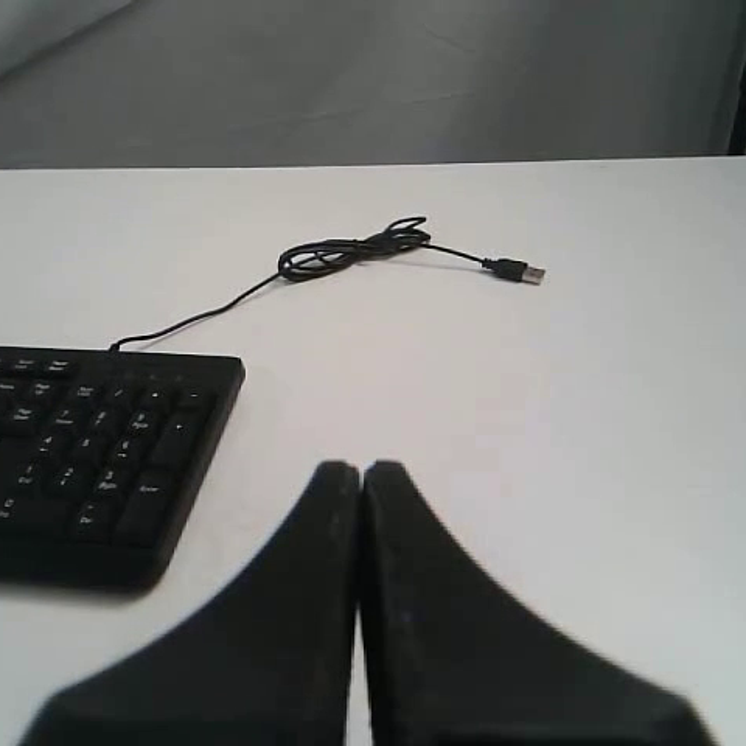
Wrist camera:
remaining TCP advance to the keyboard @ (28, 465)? That'd be 189 mm.
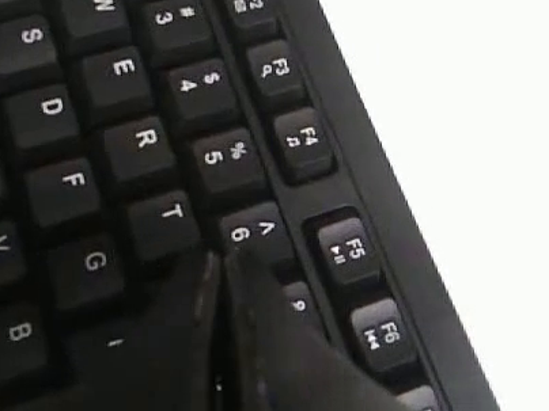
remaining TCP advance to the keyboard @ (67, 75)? That'd be 57 mm.
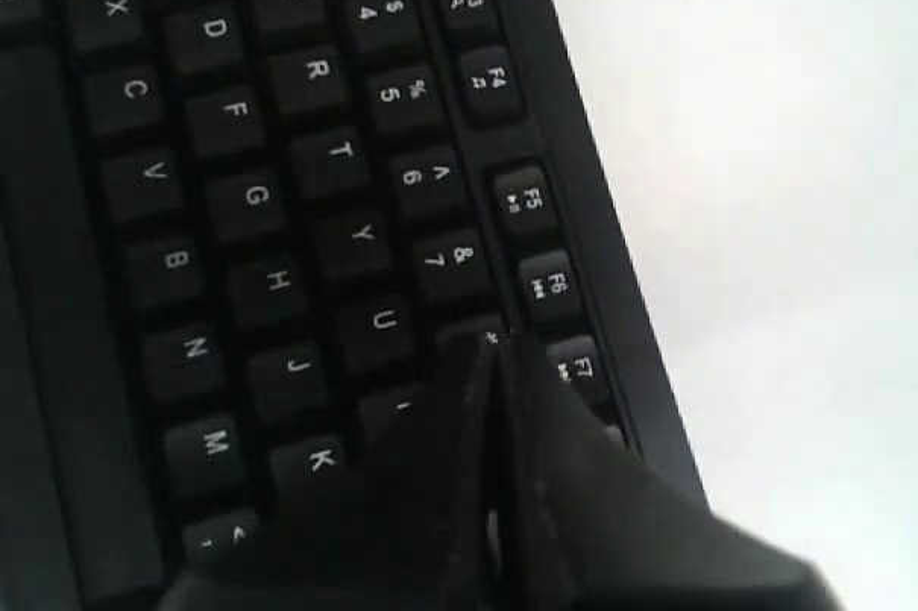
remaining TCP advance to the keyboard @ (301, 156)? That'd be 51 mm.
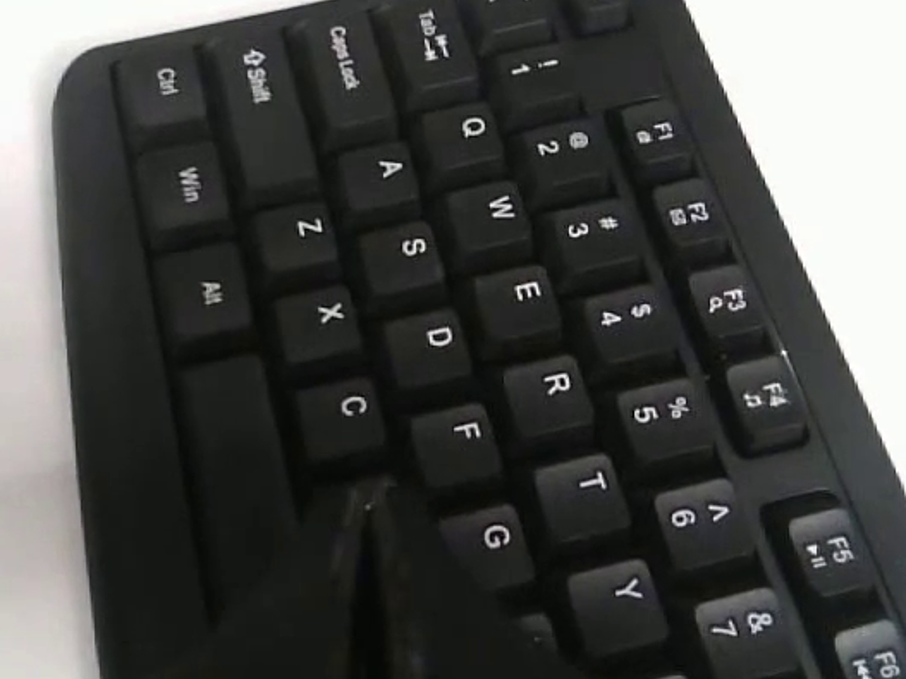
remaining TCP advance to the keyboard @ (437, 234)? That'd be 64 mm.
